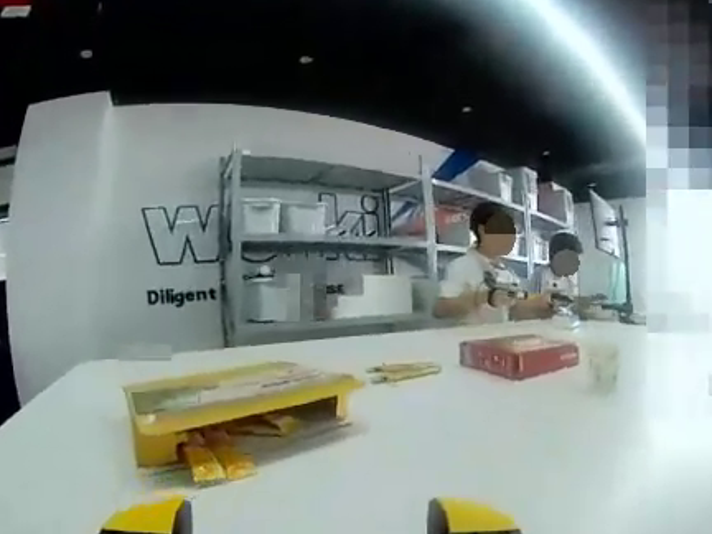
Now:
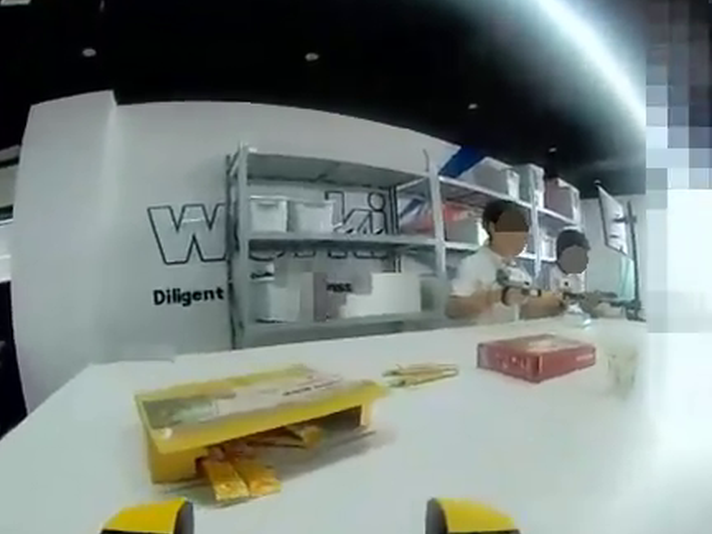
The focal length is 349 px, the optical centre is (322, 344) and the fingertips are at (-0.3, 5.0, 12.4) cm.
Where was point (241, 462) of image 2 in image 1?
[220, 449]
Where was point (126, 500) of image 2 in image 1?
[118, 493]
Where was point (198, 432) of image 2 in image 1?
[179, 418]
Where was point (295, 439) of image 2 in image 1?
[274, 428]
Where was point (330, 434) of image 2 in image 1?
[307, 425]
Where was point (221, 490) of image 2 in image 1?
[199, 472]
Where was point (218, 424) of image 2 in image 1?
[198, 411]
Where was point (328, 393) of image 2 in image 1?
[306, 385]
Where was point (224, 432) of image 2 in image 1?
[204, 418]
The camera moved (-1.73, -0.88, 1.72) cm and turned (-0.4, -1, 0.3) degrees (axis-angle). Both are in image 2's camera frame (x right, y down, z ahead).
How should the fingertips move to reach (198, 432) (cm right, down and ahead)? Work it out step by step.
In image 1: (179, 418)
Lens distortion: small
Without the rotation = (179, 418) rotated by (0.4, 1, -0.3) degrees = (187, 416)
Parallax in y = 416 − 432 = -16 px
Pixels from centre = 416 − 344 = 72 px
Depth = (focal length × move down − pixels from centre × move ahead) ÷ parallax = (349 × (-0.88) − 72 × 1.72) ÷ (-16) = (-307.12 − 123.84) ÷ (-16) = -430.96 ÷ (-16) = 26.9 cm
Right of the camera ≈ -10.2 cm
Down from the camera ≈ 7.3 cm
Offset = (right, down, depth) − fingertips = (-10.2, 7.3, 26.9) − (-0.3, 5.0, 12.4) = (-9.9, 2.3, 14.5) cm
Is that point where the fingertips would close? no
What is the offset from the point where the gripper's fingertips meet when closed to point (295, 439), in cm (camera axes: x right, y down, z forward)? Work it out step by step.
In image 1: (274, 428)
Lens distortion: too large to triangulate
Depth ≈ 34.2 cm
Right of the camera ≈ -2.7 cm
Down from the camera ≈ 9.5 cm
Offset = (right, down, depth) − fingertips = (-2.7, 9.5, 34.2) − (-0.3, 5.0, 12.4) = (-2.4, 4.5, 21.8) cm
Is that point where the fingertips would close? no
